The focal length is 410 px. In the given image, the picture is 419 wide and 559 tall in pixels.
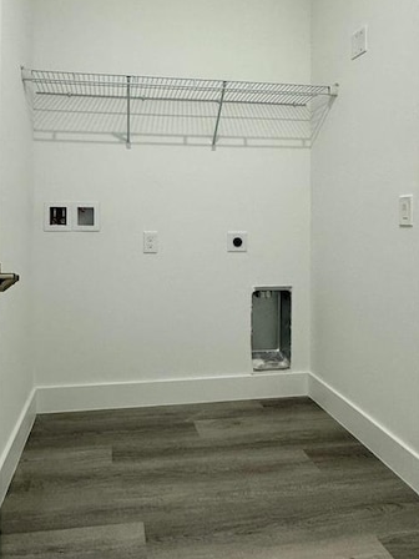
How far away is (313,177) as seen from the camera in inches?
92.5

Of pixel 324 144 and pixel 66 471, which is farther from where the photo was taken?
pixel 324 144

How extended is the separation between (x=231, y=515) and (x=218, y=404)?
837 mm

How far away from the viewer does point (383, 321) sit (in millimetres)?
1875

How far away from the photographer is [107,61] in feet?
6.50

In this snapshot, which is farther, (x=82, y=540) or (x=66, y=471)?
(x=66, y=471)

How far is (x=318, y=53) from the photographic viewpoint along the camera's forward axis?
7.16ft

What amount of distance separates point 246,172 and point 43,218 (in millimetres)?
1146

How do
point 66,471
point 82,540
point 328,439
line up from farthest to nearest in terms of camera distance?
point 328,439
point 66,471
point 82,540

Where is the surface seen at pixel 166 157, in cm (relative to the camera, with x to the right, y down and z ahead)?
(-24, -69, 215)

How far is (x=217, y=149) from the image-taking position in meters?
2.21

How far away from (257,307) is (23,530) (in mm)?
1537

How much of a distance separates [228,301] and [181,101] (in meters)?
1.15

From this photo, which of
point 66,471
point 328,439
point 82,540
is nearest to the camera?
point 82,540

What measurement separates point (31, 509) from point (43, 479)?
0.54 feet

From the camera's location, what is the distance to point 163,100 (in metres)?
2.09

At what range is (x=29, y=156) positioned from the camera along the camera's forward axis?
190 cm

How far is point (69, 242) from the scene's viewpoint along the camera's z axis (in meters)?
2.10

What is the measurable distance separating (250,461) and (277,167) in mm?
1493

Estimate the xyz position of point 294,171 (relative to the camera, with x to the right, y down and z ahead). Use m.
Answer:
(0.49, -0.65, 2.35)

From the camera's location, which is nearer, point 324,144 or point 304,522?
point 304,522

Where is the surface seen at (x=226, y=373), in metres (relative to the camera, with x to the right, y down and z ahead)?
(0.08, 0.50, 2.41)

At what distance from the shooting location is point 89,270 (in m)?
2.14
